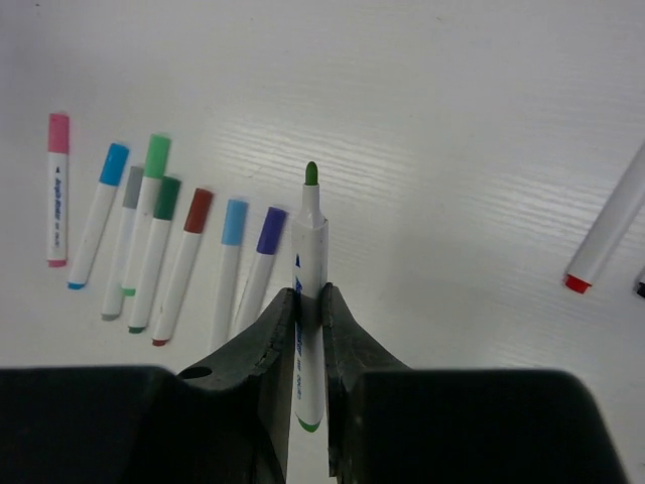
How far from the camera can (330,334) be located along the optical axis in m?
0.097

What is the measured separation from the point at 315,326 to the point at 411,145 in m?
0.158

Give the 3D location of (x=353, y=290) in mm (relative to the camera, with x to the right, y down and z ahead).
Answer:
(18, 28, 248)

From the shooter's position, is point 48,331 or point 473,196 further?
point 48,331

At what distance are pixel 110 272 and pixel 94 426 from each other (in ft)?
0.996

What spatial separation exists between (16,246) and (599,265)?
425 mm

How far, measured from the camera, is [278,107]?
25.2 centimetres

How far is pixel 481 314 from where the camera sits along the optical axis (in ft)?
0.740

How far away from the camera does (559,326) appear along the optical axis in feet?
0.700

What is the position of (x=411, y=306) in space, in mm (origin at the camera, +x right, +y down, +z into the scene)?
(52, 36, 237)

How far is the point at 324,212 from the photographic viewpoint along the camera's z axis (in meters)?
0.249

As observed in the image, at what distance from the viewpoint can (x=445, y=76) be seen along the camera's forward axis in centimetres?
22.1

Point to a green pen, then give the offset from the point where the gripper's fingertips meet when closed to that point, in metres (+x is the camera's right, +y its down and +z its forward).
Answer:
(309, 253), offset (0.000, -0.016, -0.015)

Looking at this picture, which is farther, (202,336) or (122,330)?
(122,330)

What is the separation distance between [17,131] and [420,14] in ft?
1.064

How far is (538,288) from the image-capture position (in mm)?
215

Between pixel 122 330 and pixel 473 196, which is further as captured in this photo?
pixel 122 330

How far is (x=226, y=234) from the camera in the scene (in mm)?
266
